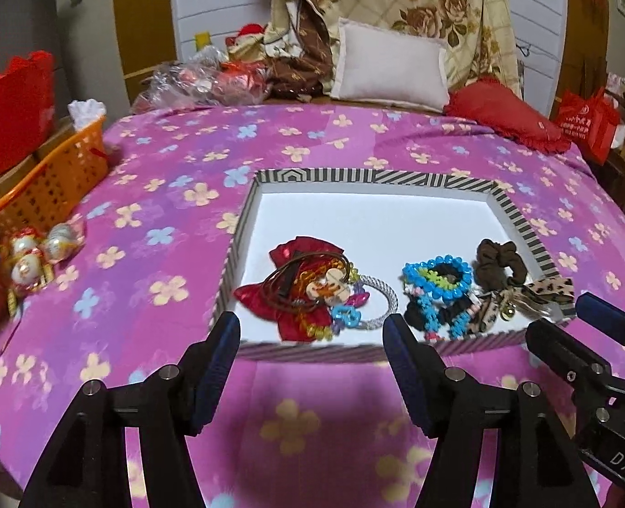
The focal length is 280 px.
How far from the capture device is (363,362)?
0.653 ft

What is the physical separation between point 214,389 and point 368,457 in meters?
0.136

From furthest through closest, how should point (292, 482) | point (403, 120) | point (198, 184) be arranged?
point (403, 120), point (198, 184), point (292, 482)

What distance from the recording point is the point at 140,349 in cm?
20.5

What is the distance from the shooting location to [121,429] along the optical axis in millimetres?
60

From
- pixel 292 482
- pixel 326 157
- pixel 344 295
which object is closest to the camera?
pixel 292 482

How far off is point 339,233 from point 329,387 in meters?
0.166

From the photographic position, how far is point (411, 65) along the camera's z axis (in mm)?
761

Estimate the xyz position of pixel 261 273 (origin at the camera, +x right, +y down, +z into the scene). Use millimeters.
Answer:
(-49, 19, 264)

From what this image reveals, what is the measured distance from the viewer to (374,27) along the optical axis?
0.774m

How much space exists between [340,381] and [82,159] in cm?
53.5

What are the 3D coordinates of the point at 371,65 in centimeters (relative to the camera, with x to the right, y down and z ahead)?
(20.1, -63.2, 77.4)

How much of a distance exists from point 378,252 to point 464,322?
115 mm

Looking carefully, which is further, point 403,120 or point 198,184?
point 403,120

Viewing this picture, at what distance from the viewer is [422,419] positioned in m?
0.069

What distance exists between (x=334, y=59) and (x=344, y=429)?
1.030m

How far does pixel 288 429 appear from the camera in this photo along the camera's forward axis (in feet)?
0.550

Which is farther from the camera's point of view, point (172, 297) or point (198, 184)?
point (198, 184)

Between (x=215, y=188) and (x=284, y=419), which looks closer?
(x=284, y=419)

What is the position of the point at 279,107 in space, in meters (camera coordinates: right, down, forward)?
(-0.083, -0.377, 0.651)

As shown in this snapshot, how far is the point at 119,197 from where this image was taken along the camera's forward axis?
1.238 feet

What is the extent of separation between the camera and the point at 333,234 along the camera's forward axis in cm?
30.2

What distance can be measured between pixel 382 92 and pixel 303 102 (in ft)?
0.855
